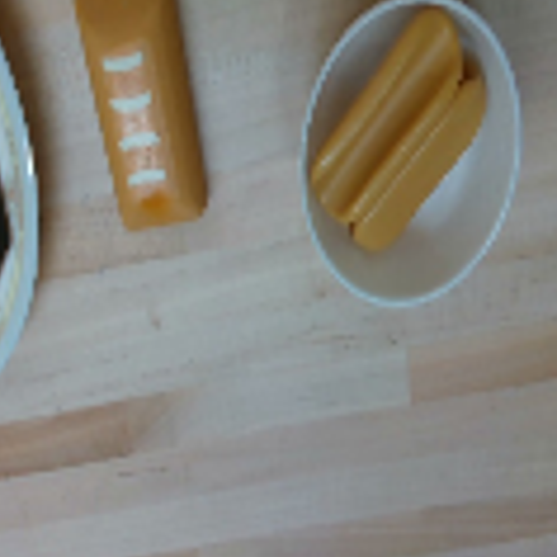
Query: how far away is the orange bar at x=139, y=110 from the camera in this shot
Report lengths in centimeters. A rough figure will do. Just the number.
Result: 29
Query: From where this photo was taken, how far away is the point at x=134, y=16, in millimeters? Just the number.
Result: 277
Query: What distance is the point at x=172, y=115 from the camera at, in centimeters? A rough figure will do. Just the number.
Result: 29
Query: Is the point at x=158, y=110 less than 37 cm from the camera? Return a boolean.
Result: true
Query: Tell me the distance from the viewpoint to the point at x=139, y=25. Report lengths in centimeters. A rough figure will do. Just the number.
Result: 28
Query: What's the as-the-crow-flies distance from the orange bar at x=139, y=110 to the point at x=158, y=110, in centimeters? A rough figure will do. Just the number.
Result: 1
